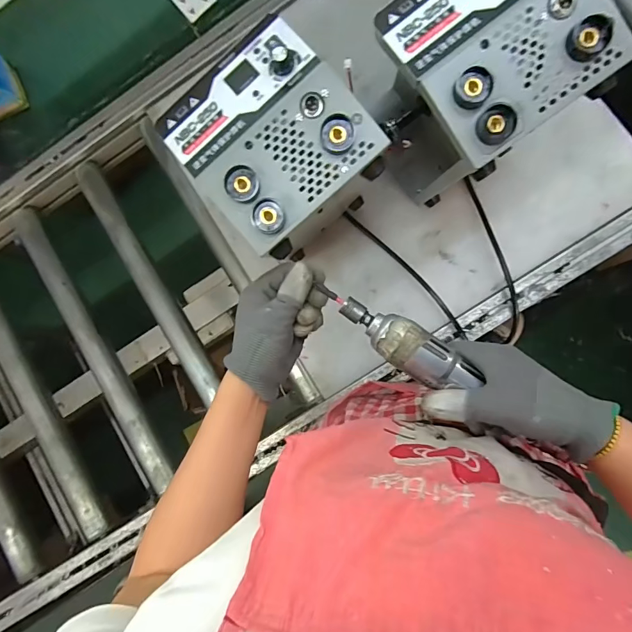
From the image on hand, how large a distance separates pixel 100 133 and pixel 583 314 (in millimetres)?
1340

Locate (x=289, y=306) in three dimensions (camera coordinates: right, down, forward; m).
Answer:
(-0.024, -0.008, 0.362)

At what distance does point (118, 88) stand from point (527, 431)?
2.701 feet

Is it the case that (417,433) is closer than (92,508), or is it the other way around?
(417,433)

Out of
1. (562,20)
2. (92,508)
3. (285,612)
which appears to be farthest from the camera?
(92,508)

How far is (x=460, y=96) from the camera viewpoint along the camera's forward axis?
34.6cm

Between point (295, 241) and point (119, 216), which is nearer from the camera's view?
point (295, 241)

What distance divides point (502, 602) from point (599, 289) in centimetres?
125.8

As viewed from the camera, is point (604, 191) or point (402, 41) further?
point (604, 191)

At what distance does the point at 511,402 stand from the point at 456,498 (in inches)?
4.16

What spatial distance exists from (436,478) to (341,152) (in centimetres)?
27.8

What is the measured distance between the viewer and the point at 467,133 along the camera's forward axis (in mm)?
354

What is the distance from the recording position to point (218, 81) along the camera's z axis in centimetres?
37.6

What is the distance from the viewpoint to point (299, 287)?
1.179 feet

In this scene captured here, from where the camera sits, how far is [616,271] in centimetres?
113.5

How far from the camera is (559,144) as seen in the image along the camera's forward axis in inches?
23.45

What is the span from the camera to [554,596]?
178 millimetres

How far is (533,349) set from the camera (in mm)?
1270

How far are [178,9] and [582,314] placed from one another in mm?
1279

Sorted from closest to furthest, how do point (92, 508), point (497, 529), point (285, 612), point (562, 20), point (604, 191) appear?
point (285, 612) < point (497, 529) < point (562, 20) < point (604, 191) < point (92, 508)

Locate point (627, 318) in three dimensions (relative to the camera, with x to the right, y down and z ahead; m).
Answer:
(0.931, 0.009, 1.202)

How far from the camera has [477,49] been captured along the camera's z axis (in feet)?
1.13

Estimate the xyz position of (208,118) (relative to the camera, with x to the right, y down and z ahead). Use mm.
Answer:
(-100, -183, 376)
